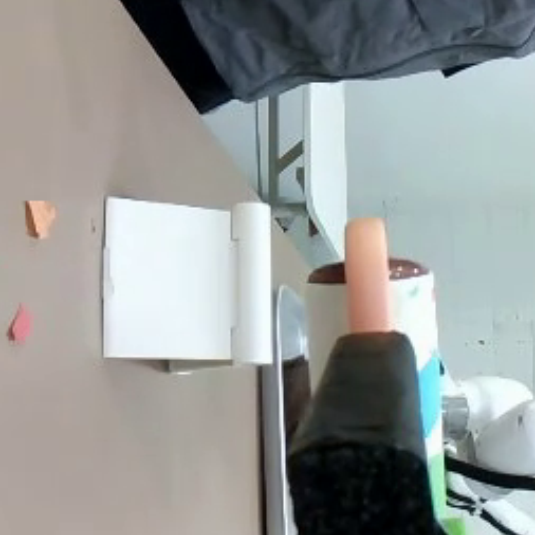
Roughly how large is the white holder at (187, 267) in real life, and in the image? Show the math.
Real span ≈ 10.9 cm
Edges: (104, 283), (271, 283)
Span in the image = 271 - 104 = 167 px
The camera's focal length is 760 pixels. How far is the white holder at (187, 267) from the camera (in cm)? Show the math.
Depth = focal length · real span / span in the image = 760 · 10.9 / 167 = 49.6 cm
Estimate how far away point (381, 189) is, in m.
4.197
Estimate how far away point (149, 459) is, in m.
0.537
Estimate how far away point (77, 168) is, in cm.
42.5
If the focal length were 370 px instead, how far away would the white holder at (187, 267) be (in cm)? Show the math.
Depth = focal length · real span / span in the image = 370 · 10.9 / 167 = 24.1 cm
